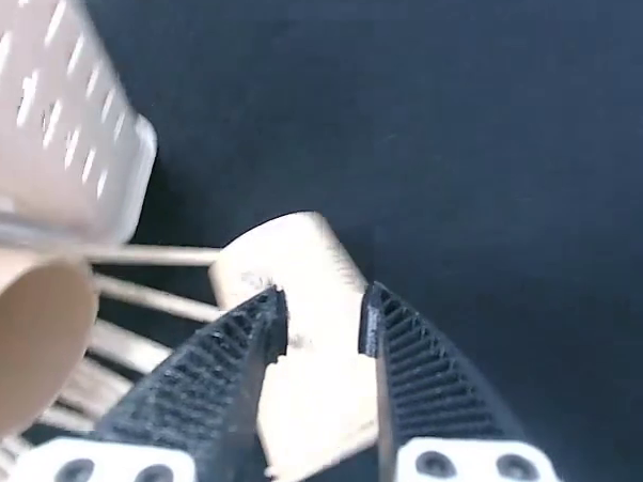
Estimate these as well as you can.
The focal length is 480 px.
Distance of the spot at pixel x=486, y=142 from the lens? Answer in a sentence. Seen from the camera, the spot at pixel x=486, y=142 lies at a depth of 26.2 centimeters.
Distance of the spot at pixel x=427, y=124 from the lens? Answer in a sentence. Seen from the camera, the spot at pixel x=427, y=124 lies at a depth of 26.4 centimeters.
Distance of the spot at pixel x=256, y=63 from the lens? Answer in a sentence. Seen from the camera, the spot at pixel x=256, y=63 lies at a depth of 27.0 centimeters.
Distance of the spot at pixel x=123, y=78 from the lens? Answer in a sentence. Seen from the camera, the spot at pixel x=123, y=78 lies at a depth of 26.8 centimeters.
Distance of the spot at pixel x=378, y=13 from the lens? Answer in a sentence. Seen from the camera, the spot at pixel x=378, y=13 lies at a depth of 27.8 centimeters.
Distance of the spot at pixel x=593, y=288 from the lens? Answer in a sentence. Seen from the camera, the spot at pixel x=593, y=288 lies at a depth of 24.6 centimeters.
